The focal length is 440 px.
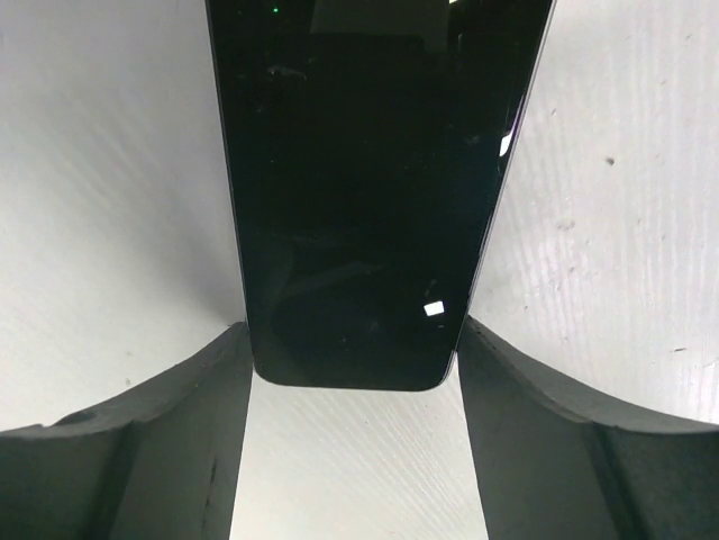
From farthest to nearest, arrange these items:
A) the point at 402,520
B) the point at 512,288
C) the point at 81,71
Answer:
the point at 402,520 → the point at 512,288 → the point at 81,71

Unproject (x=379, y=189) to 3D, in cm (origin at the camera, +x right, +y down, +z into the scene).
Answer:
(0.5, -2.2, 11.1)

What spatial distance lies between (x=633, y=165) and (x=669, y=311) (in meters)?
0.066

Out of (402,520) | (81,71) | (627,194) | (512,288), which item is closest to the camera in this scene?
(81,71)

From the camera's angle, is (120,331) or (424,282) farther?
(120,331)

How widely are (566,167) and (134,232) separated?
0.128m

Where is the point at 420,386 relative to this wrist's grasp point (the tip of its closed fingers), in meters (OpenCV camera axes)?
(0.023, 0.023, 0.010)

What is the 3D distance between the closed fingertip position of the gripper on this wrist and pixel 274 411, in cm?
6.5

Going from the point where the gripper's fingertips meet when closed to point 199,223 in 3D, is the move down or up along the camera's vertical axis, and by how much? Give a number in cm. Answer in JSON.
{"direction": "up", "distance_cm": 3.3}

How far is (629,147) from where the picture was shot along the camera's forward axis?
120 millimetres

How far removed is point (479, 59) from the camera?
0.093 metres

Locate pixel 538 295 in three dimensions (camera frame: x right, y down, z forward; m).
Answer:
(0.062, 0.007, 0.151)

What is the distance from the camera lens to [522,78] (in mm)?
95

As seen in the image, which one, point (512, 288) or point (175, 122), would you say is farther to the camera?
point (512, 288)

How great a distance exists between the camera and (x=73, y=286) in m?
0.143

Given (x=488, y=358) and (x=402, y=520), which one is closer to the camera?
(x=488, y=358)

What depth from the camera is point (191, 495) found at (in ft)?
0.287

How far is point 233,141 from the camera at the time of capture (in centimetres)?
10.4

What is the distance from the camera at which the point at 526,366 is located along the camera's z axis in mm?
99

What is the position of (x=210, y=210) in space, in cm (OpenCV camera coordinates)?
(-4.4, -1.9, 12.8)

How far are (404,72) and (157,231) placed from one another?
3.37 inches

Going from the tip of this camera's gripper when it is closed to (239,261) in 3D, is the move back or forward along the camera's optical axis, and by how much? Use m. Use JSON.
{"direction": "back", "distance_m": 0.023}

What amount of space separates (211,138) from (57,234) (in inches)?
2.34

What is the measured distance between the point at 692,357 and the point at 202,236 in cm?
19.0

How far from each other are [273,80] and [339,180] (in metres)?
0.027

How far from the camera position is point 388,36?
90 millimetres

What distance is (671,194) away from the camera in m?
0.129
